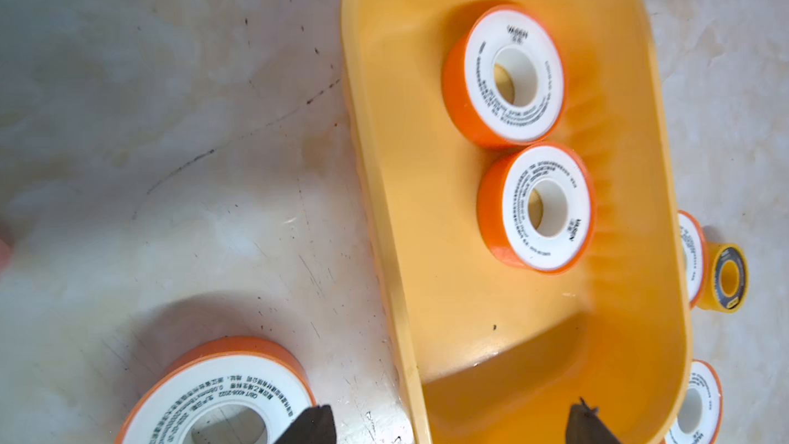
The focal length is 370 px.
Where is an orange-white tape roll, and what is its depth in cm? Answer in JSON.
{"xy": [557, 226], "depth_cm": 21.8}
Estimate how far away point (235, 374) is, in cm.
14.6
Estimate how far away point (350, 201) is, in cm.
18.7
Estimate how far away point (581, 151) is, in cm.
23.3
